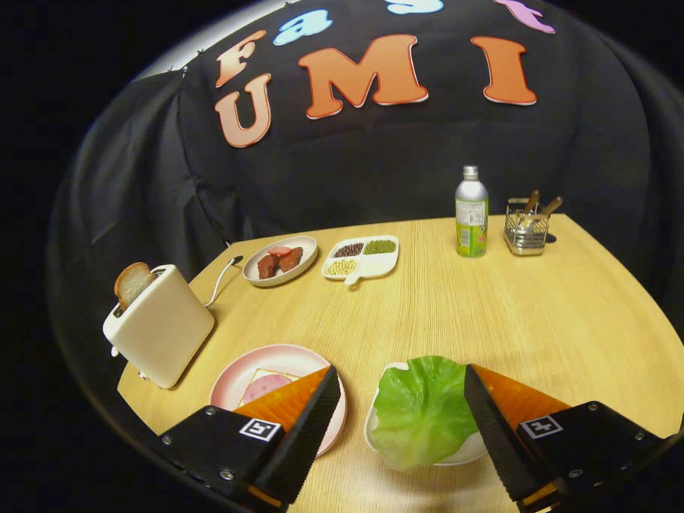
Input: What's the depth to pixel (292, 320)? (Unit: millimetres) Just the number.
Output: 412
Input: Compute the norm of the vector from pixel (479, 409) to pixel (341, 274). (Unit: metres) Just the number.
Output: 0.40
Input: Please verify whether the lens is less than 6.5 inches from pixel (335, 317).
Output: No.
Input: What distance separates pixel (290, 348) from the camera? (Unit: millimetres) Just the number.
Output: 319
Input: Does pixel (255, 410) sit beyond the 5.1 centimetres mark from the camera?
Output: Yes.
